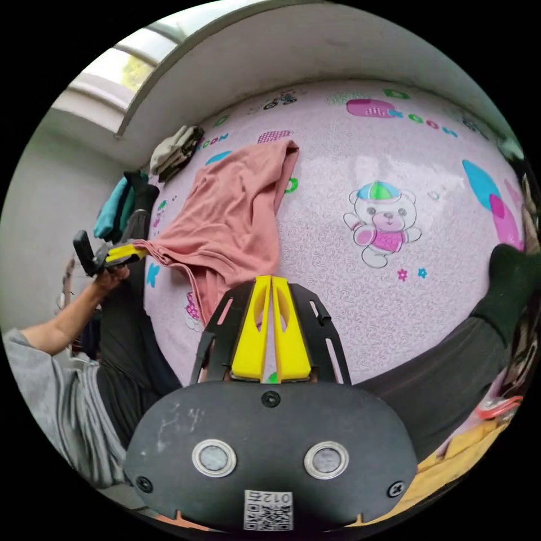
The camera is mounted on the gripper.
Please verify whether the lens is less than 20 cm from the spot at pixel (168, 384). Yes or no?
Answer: no
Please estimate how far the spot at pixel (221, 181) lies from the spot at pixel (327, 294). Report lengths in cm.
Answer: The distance is about 44.1 cm.
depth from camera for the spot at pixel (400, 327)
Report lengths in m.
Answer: About 0.222 m.
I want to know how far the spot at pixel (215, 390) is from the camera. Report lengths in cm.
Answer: That's 4.6 cm.
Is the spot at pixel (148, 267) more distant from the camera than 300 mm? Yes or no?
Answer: yes
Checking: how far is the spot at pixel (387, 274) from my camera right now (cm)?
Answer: The depth is 24.9 cm.
